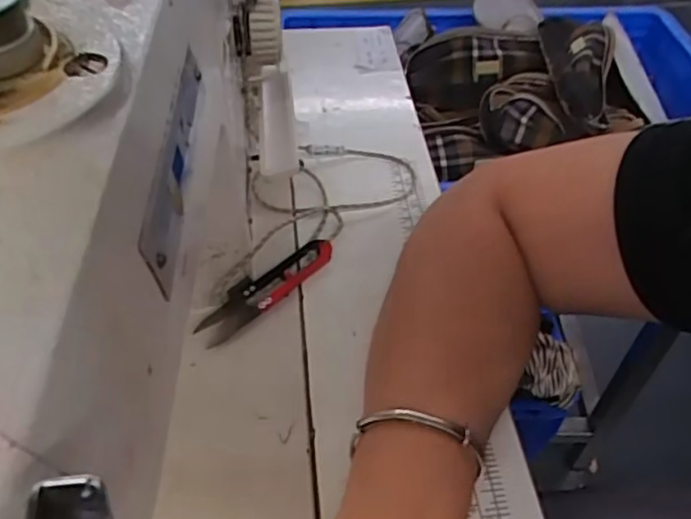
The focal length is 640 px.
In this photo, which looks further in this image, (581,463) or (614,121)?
(581,463)

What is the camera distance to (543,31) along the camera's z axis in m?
0.70

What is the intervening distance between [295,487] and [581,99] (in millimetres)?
462

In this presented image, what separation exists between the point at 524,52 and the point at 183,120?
1.824 ft

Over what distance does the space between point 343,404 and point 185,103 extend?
0.652 ft

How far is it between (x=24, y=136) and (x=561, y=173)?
27.6 cm

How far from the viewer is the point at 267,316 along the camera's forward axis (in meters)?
0.39

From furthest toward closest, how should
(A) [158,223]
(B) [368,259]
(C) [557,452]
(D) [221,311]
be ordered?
(C) [557,452] > (B) [368,259] > (D) [221,311] > (A) [158,223]

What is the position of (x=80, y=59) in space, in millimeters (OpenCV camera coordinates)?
(-74, -56, 179)

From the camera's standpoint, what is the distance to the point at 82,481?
0.10 metres

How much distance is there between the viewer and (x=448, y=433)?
0.941 feet

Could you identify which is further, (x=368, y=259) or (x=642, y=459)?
(x=642, y=459)

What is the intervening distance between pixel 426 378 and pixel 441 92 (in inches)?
17.39

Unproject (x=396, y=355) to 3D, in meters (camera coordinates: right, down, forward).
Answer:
(0.026, 0.049, 0.327)

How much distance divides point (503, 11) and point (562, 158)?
530 millimetres

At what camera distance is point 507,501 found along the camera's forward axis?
0.32 metres

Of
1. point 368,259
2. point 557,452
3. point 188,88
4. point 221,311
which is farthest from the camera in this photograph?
point 557,452

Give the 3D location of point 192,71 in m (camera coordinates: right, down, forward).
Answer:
(-0.056, -0.069, 0.236)

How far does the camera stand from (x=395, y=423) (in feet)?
0.95

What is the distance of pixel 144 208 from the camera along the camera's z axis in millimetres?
175

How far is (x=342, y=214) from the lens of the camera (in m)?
0.45

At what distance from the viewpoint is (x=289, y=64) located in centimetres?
59.6

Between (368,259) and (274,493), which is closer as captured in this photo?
(274,493)
